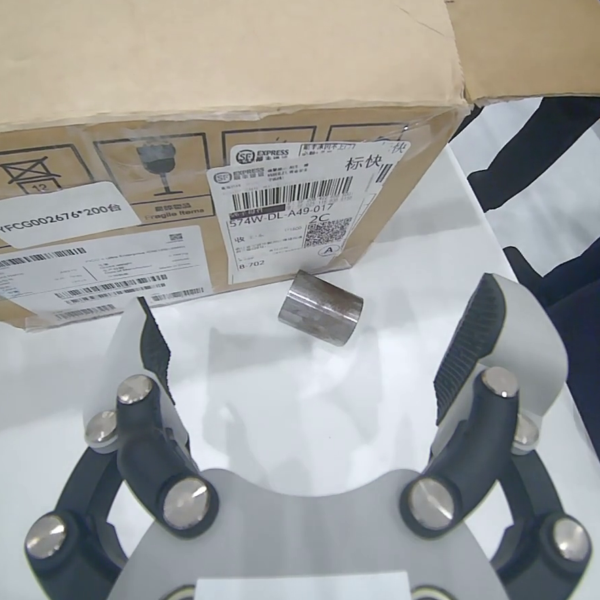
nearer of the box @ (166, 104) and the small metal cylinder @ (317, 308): the box
